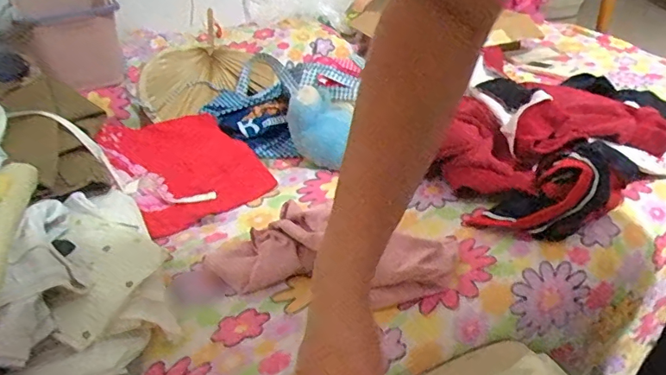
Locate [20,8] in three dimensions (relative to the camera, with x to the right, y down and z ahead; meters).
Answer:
(-0.694, -0.397, 1.076)

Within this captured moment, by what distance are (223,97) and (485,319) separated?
74.7cm

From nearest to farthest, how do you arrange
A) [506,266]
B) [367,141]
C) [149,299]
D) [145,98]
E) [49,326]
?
[367,141] → [49,326] → [149,299] → [506,266] → [145,98]

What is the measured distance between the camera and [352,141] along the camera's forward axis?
33.8 cm

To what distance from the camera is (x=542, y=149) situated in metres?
0.780

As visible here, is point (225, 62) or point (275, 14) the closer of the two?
point (225, 62)

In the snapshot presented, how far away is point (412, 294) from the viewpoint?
23.26 inches

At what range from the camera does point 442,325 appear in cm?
57.7

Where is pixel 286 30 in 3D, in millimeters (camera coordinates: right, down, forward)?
(-119, -403, 1249)

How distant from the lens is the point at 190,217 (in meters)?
0.778

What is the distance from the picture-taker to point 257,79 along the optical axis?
1.049 m

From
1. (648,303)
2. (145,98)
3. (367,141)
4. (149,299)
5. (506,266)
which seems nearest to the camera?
(367,141)

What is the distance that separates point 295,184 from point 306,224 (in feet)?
0.661

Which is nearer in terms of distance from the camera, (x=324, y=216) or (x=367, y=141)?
(x=367, y=141)

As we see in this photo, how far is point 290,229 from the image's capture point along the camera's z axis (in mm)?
651

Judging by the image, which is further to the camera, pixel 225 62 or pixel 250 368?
pixel 225 62

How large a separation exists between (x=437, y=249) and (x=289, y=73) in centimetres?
60.6

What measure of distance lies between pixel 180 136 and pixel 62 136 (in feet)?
0.815

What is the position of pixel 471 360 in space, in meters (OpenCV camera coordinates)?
(0.157, 0.197, 0.551)

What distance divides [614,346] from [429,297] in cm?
36.4

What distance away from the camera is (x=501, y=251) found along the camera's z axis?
66.1cm

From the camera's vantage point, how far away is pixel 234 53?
1.130 m

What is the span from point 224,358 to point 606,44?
4.424 feet
